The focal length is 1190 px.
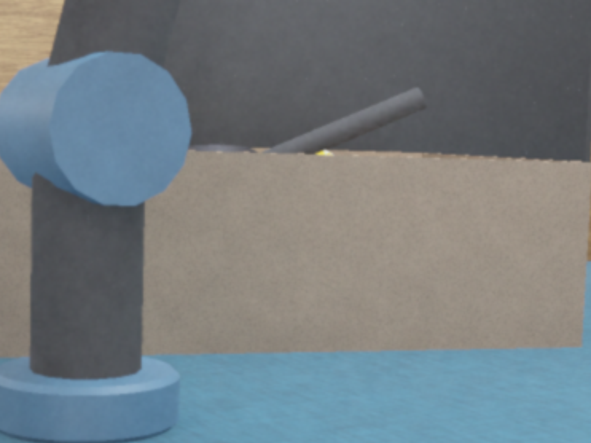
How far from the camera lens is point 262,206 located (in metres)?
1.001

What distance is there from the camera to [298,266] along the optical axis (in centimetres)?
101.4

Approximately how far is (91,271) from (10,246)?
26.4cm

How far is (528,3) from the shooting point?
62.05 inches

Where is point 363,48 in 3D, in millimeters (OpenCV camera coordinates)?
(88, -222, 1534)

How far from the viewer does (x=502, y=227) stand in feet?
3.484

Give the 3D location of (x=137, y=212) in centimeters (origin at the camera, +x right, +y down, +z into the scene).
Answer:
(-9.6, -0.5, 72.5)

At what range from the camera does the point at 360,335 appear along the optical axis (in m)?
1.034

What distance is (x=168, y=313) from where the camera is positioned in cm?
98.6

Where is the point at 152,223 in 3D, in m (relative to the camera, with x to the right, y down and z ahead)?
(-0.118, 0.002, 0.977)

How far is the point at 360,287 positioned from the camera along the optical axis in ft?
3.380

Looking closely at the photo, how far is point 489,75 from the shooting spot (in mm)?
1573

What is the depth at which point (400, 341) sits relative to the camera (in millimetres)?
1044

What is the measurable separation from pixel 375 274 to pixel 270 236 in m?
0.101
